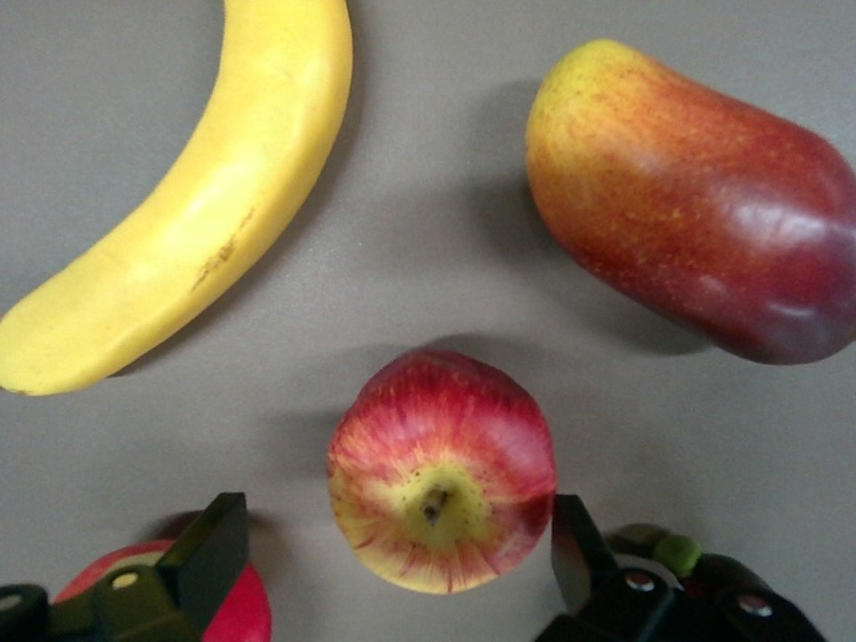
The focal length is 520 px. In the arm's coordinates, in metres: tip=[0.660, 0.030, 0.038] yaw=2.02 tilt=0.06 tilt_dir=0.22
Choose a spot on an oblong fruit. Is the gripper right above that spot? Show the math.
Oblong fruit: pixel (696, 202)
Spot straight below the gripper: (399, 522)
Gap right in the image: about 0.081 m
Gap up in the image: about 0.096 m
Image right, in the arm's axes = (cos(yaw), sin(yaw)) = (cos(2.02), sin(2.02)) = (-0.434, 0.901)
Image up, in the arm's axes = (-sin(yaw), cos(yaw)) = (-0.901, -0.434)
Move = gap right * image right + gap up * image up = 0.081 * (-0.434, 0.901) + 0.096 * (-0.901, -0.434) = (-0.122, 0.031) m
Goal = tip + move = (0.660, 0.030) + (-0.122, 0.031) = (0.538, 0.061) m
Length of the move = sqrt((-0.122)^2 + 0.031^2) = 0.126 m
Lined up (within 0.02 m)? 0.126 >= 0.02, so no
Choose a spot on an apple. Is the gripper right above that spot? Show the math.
Apple: pixel (442, 467)
Spot straight below the gripper: (399, 522)
Gap right in the image: about 0.013 m
Gap up in the image: about 0.027 m
Image right, in the arm's axes = (cos(yaw), sin(yaw)) = (cos(2.02), sin(2.02)) = (-0.434, 0.901)
Image up, in the arm's axes = (-sin(yaw), cos(yaw)) = (-0.901, -0.434)
Move = gap right * image right + gap up * image up = 0.013 * (-0.434, 0.901) + 0.027 * (-0.901, -0.434) = (-0.030, 0.000) m
Goal = tip + move = (0.660, 0.030) + (-0.030, 0.000) = (0.630, 0.030) m
Length of the move = sqrt((-0.030)^2 + 0.000^2) = 0.030 m
Lined up (within 0.02 m)? 0.030 >= 0.02, so no
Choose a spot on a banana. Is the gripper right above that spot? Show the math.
Banana: pixel (202, 228)
Spot straight below the gripper: (399, 522)
Gap right in the image: about -0.058 m
Gap up in the image: about 0.094 m
Image right, in the arm's axes = (cos(yaw), sin(yaw)) = (cos(2.02), sin(2.02)) = (-0.434, 0.901)
Image up, in the arm's axes = (-sin(yaw), cos(yaw)) = (-0.901, -0.434)
Move = gap right * image right + gap up * image up = -0.058 * (-0.434, 0.901) + 0.094 * (-0.901, -0.434) = (-0.060, -0.093) m
Goal = tip + move = (0.660, 0.030) + (-0.060, -0.093) = (0.600, -0.063) m
Length of the move = sqrt((-0.060)^2 + (-0.093)^2) = 0.111 m
Lined up (within 0.02 m)? 0.111 >= 0.02, so no
